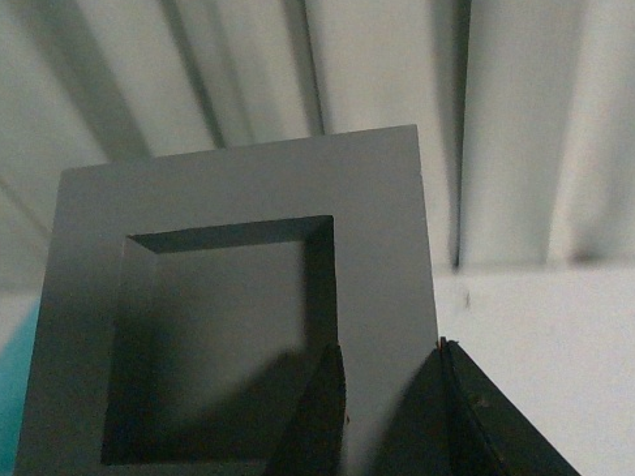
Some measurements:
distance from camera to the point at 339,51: 361 millimetres
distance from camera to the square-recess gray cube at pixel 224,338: 114 millimetres
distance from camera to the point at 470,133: 408 millimetres
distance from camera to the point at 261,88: 382 millimetres
